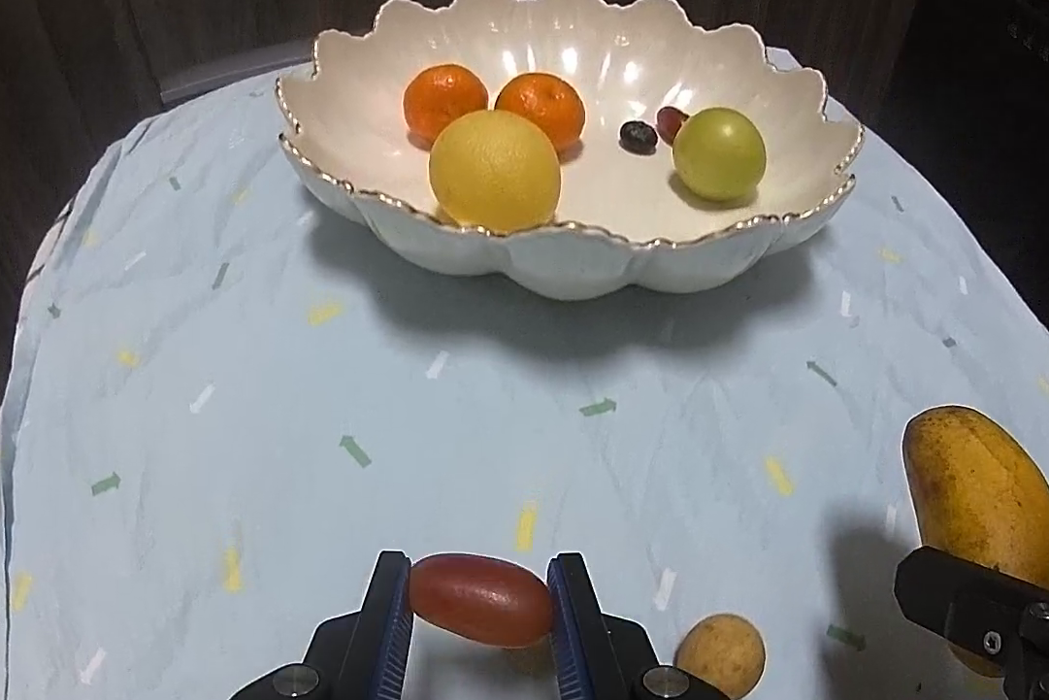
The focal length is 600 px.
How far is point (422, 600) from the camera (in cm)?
10.9
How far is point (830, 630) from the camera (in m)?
0.162
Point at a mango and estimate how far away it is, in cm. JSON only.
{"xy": [982, 508], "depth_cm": 10.1}
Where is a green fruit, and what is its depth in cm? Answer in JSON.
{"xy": [720, 155], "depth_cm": 24.3}
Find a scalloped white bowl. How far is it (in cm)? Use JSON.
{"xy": [807, 149], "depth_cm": 24.5}
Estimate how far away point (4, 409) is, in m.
0.209
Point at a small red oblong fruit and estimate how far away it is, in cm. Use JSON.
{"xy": [482, 612], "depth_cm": 10.6}
